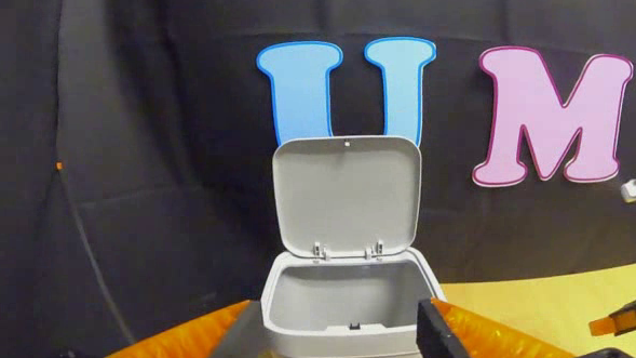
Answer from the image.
Input: Can you tell me which is farther away, the table at (x=572, y=307) or the point at (x=212, y=346)?
A: the point at (x=212, y=346) B: the table at (x=572, y=307)
Output: B
Input: How far back from the lens is the point at (x=502, y=276)?
A: 75.6 cm B: 36.8 cm
Output: A
Input: How far away from the viewer does the point at (x=379, y=42) sit?
A: 6.1 cm B: 12.8 cm C: 57.3 cm D: 27.1 cm
Output: C
Input: The point at (x=218, y=188) closer than the point at (x=585, y=82)?
A: No B: Yes
Output: A
